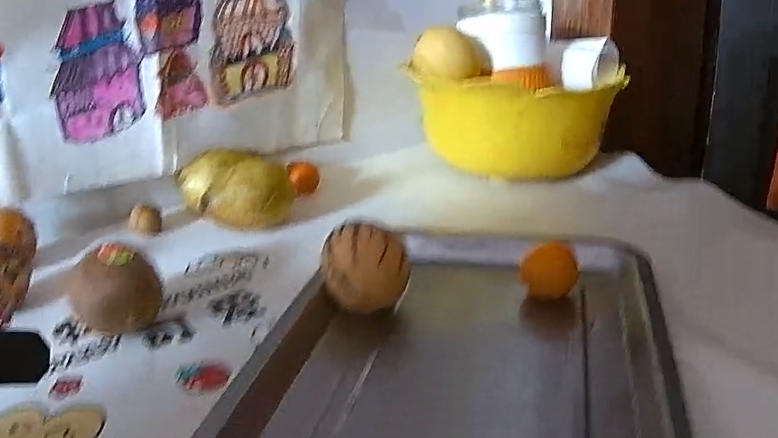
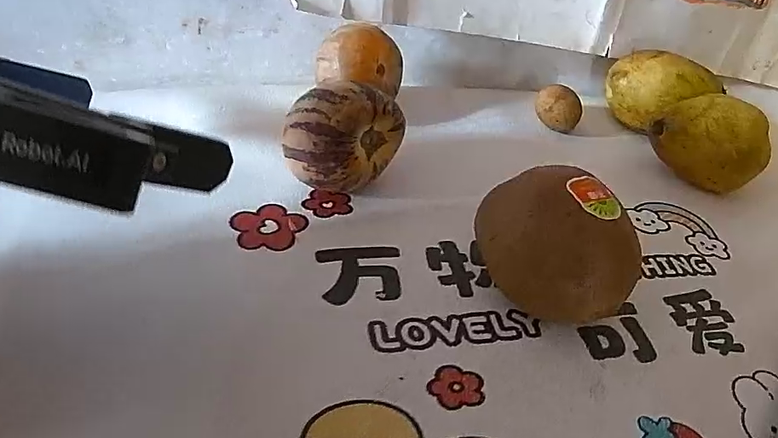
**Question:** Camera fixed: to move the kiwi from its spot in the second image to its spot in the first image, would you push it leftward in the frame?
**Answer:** Yes.

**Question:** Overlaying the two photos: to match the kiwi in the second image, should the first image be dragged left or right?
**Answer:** Right.

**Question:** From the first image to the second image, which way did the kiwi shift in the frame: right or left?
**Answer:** Right.

